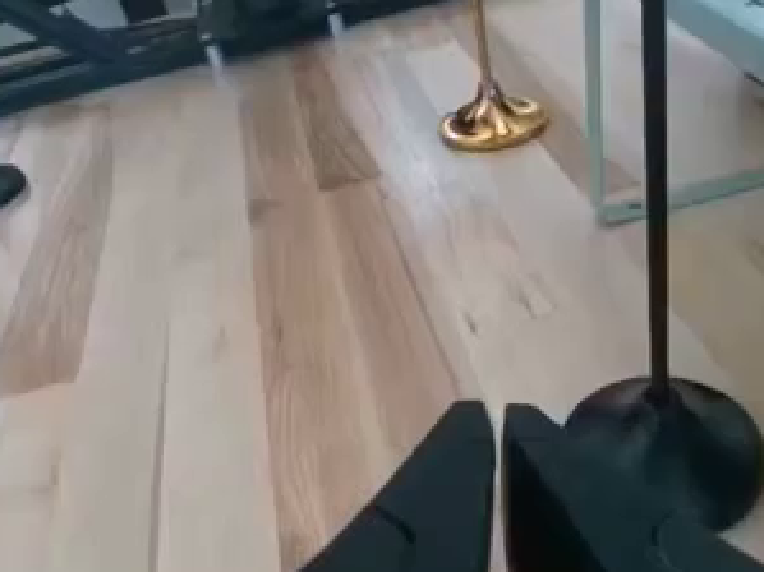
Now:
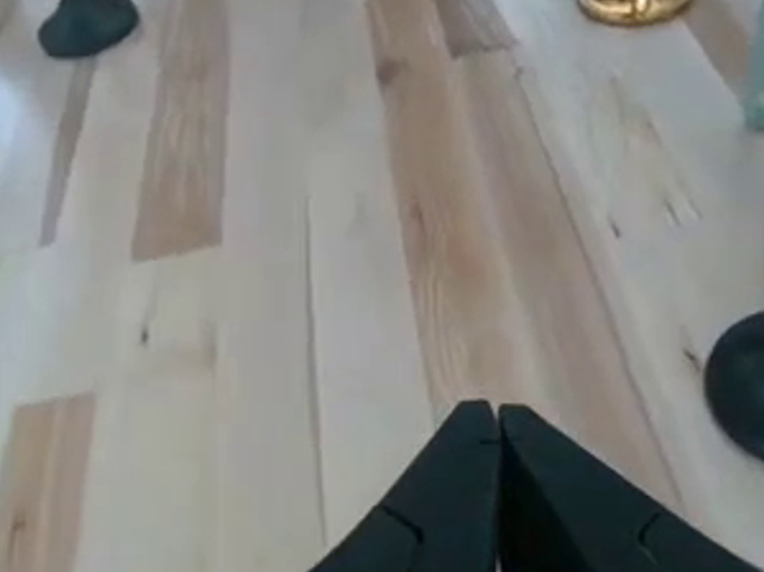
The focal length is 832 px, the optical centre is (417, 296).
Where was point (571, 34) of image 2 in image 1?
[434, 162]
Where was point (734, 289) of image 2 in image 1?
[586, 368]
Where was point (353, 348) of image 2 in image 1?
[201, 464]
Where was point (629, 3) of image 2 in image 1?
[488, 130]
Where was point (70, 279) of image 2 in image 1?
out of view
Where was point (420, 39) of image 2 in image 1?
[292, 179]
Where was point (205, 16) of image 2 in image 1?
[90, 177]
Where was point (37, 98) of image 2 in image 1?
out of view
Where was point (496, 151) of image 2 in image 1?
[359, 268]
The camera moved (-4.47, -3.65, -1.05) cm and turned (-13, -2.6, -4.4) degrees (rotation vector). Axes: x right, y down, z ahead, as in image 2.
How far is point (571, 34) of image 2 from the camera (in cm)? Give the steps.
In image 1: (434, 162)
Lens distortion: small
Corrected for the turn = (434, 162) rotated by (13, 2.6, 4.4) degrees = (493, -40)
Disparity in x = 493 − 571 = -78 px
Pixels from centre = 493 − 417 = 76 px
Depth = (focal length × move right − pixels from centre × move ahead) / disparity = (832 × (-4.47) − 76 × (-1.05)) / (-78) = (-3719.04 − (-79.8)) / (-78) = -3639.24 / (-78) = 46.7 cm
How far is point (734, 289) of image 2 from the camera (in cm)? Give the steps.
In image 1: (586, 368)
Lens distortion: small
Corrected for the turn = (586, 368) rotated by (13, 2.6, 4.4) degrees = (628, 193)
Disparity in x = 628 − 734 = -106 px
Pixels from centre = 628 − 417 = 211 px
Depth = (focal length × move right − pixels from centre × move ahead) / disparity = (832 × (-4.47) − 211 × (-1.05)) / (-106) = (-3719.04 − (-221.55)) / (-106) = -3497.49 / (-106) = 33.0 cm
